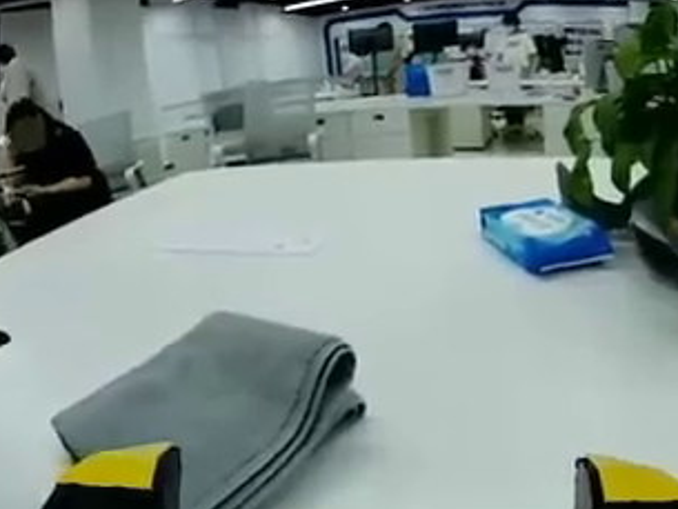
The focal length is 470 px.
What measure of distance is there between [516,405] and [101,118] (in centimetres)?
263.9

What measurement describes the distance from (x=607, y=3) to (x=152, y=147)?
5563 mm

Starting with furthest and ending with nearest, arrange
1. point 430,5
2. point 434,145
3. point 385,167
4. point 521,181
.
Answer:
point 430,5, point 434,145, point 385,167, point 521,181

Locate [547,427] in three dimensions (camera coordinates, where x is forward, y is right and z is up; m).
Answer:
(0.272, 0.135, -0.115)

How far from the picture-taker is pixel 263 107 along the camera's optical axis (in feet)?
8.580

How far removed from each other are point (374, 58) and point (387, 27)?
45.5cm

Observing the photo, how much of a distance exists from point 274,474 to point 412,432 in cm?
9.8

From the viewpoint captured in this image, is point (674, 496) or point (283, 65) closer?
point (674, 496)

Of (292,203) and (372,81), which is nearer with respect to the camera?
(292,203)

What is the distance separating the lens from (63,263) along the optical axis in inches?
29.04

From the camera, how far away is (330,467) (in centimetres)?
27.4

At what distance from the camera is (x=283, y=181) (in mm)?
1107

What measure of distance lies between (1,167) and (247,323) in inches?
84.30

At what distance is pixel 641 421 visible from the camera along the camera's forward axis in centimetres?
25.4

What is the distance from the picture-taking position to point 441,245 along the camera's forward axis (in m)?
0.596

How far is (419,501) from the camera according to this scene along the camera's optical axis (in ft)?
0.784

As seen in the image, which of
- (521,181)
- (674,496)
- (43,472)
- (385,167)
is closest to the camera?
(674,496)

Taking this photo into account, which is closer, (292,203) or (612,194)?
(612,194)

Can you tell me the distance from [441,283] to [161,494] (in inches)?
17.15

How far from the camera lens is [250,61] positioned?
228.23 inches

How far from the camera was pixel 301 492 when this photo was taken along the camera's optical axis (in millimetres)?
257

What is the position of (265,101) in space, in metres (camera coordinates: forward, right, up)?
(2.618, -0.435, 0.889)

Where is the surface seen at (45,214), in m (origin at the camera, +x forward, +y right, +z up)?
(2.000, -1.458, 0.185)
